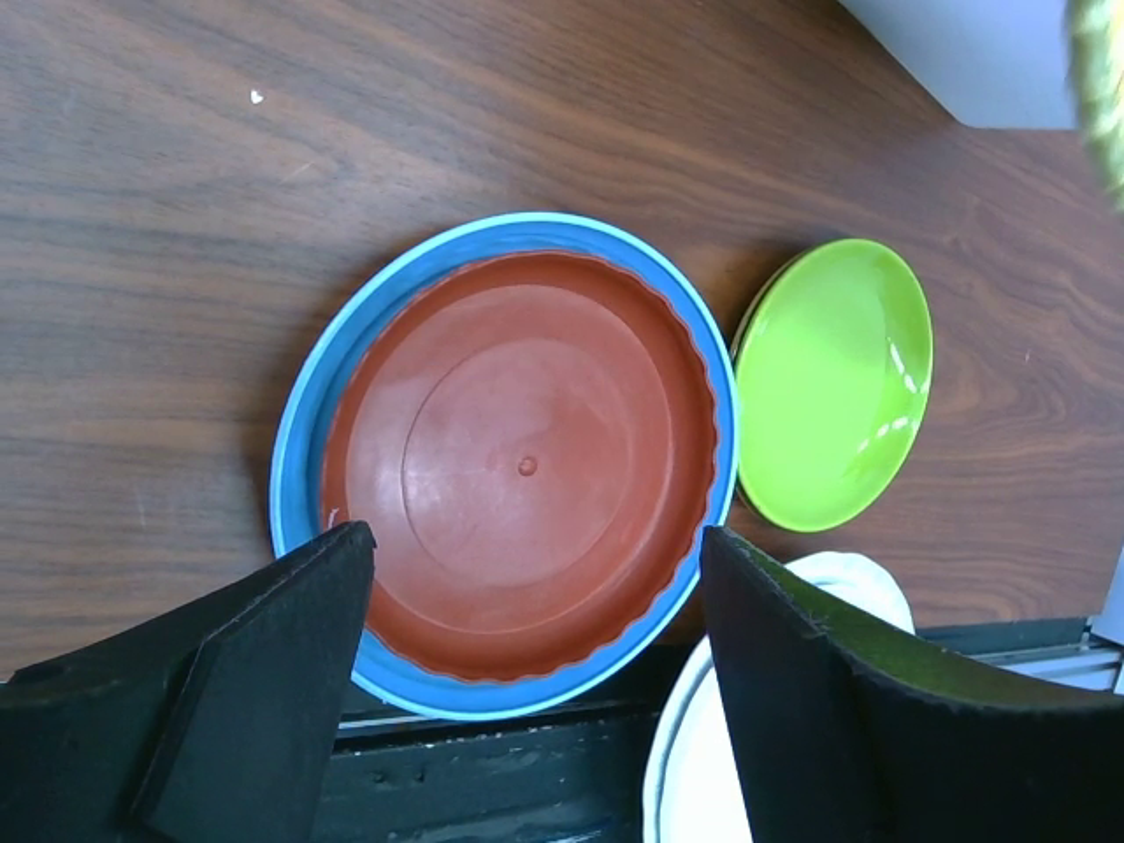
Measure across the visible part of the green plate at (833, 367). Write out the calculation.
Physical size ≈ 14.8 cm
Opposite edges: (833, 243), (833, 525)
Size in pixels = 525 - 243 = 282 px
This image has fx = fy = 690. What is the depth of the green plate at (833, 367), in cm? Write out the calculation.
Distance = focal length · physical size / size in pixels = 690 · 14.8 / 282 = 36.2 cm
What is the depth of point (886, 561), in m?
0.444
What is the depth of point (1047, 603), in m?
0.588
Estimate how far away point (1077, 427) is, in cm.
55.0
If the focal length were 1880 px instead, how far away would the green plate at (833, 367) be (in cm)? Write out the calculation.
Distance = focal length · physical size / size in pixels = 1880 · 14.8 / 282 = 98.7 cm
